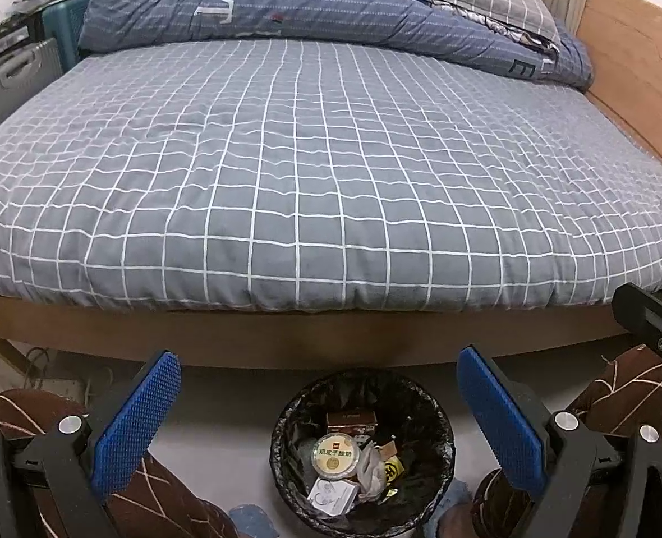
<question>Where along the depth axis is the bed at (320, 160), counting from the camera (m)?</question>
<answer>It's 0.458 m away.</answer>
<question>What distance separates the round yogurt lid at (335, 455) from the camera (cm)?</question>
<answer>That's 53.9 cm.</answer>
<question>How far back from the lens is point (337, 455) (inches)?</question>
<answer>Maybe 21.2 in.</answer>
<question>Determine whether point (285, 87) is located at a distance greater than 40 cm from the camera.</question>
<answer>yes</answer>
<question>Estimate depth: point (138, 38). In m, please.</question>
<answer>Roughly 0.807 m from the viewpoint.</answer>
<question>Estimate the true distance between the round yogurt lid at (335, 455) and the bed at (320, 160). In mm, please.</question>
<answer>Estimated: 481 mm.</answer>
